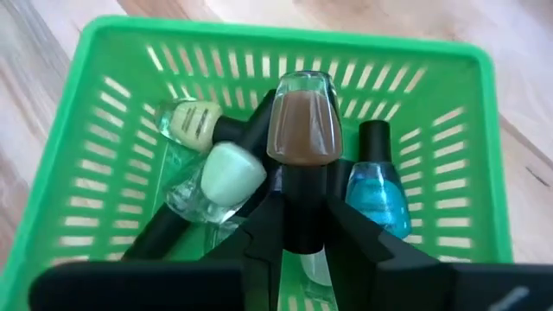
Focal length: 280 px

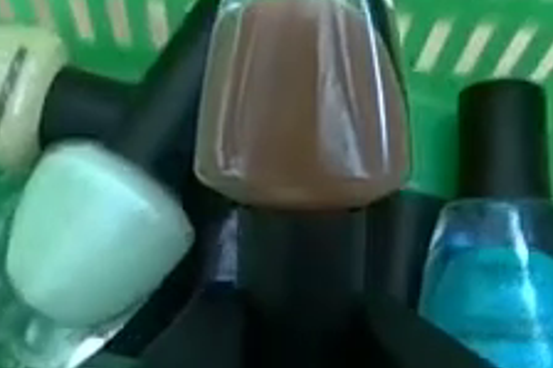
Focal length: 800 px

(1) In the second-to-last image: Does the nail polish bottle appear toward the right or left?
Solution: right
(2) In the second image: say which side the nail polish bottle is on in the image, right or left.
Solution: right
